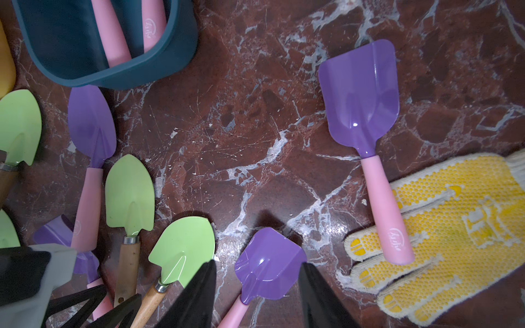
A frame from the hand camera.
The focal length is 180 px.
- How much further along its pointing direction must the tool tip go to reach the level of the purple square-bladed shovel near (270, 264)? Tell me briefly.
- 3.5 inches forward.
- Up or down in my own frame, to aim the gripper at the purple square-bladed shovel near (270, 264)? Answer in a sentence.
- The gripper should go down.
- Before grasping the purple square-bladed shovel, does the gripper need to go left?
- Nope.
